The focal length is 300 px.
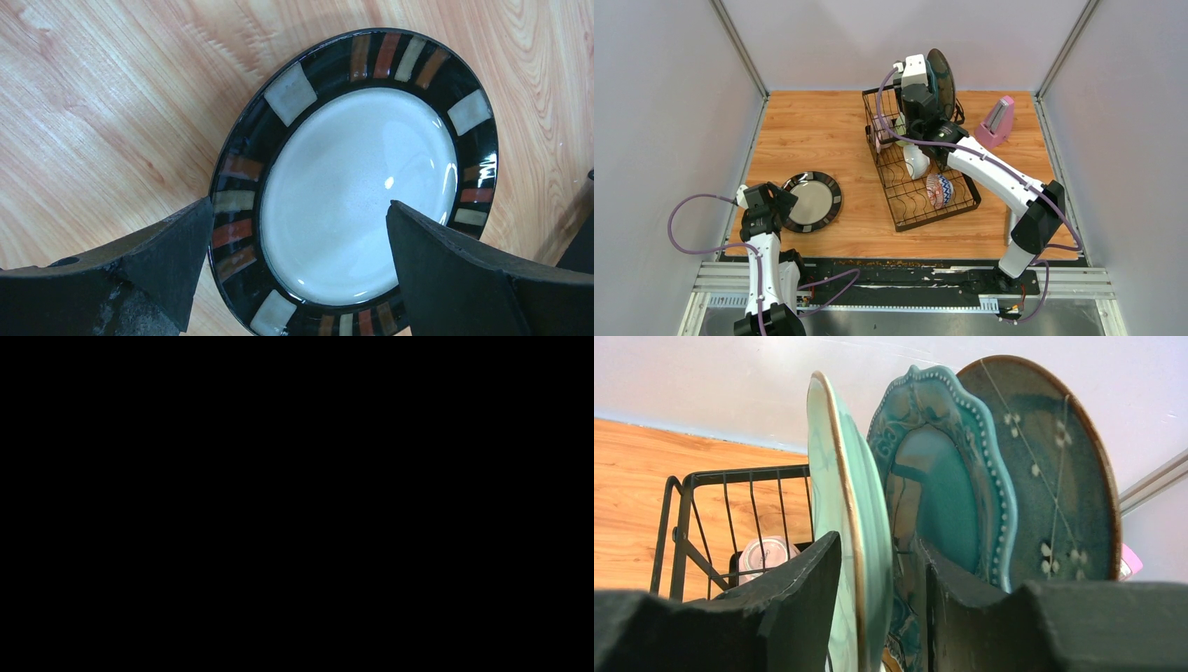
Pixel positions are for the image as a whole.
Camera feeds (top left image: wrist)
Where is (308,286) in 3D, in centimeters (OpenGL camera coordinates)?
(0.4, -8.1, -21.0)

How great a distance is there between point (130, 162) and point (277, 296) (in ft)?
0.39

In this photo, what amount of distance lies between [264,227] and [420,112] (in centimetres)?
13.1

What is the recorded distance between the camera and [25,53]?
5.19 inches

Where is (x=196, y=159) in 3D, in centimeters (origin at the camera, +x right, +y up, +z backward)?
(-6.0, 0.7, -17.2)

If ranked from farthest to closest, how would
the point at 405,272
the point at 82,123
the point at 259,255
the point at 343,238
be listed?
the point at 343,238 > the point at 259,255 > the point at 82,123 > the point at 405,272

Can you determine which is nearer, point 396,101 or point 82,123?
point 82,123

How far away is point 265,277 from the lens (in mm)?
189

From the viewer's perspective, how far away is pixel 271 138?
16.7cm

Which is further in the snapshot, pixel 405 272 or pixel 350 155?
pixel 350 155

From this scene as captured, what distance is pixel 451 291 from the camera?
0.09 meters

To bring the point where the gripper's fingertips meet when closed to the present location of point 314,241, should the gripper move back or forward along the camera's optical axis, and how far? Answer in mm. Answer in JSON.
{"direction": "forward", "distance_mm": 56}

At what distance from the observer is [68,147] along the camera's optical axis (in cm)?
14.6

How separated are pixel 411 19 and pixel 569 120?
0.749 ft

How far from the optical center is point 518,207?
30.7 centimetres

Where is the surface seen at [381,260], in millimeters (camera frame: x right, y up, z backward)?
(60, -70, -234)

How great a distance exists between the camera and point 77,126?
14.6 centimetres

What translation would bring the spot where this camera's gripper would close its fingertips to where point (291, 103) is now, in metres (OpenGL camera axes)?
(-0.004, 0.054, -0.015)

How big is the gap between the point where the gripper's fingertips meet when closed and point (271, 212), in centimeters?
4.0

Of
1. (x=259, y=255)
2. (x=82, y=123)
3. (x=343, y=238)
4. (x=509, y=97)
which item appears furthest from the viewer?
(x=509, y=97)

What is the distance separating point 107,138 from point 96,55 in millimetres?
40

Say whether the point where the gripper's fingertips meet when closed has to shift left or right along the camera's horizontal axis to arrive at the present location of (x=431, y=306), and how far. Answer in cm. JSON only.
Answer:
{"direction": "right", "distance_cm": 4.4}

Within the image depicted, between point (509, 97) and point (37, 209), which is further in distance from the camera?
point (509, 97)

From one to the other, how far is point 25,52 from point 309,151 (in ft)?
0.47

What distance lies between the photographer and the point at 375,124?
0.20 metres

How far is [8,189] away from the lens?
0.14m

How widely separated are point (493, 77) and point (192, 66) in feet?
0.77
